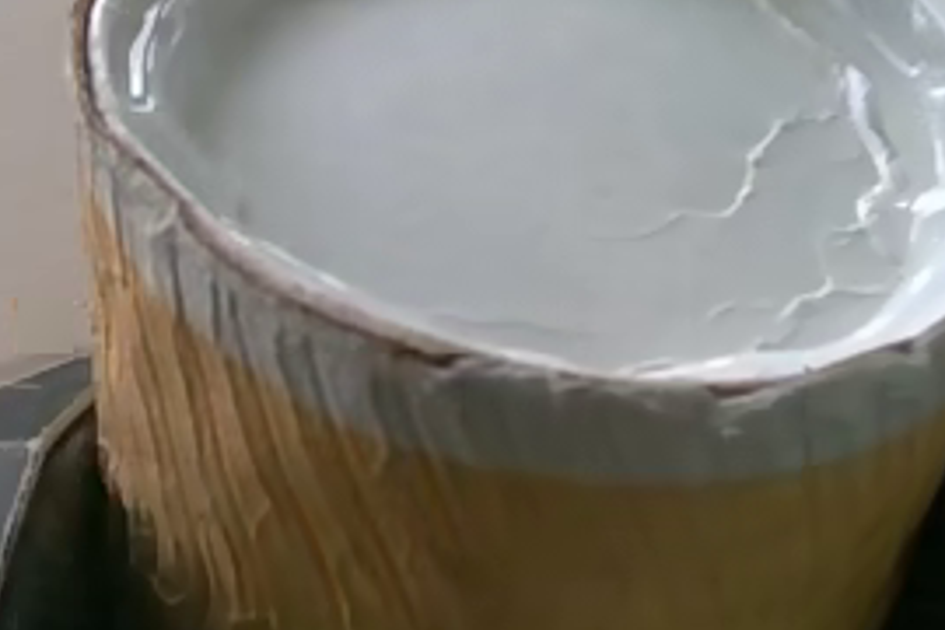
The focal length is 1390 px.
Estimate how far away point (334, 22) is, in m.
0.09
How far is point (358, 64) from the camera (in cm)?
8.4
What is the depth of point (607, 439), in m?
0.06
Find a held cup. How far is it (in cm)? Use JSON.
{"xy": [547, 470], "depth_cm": 6.1}
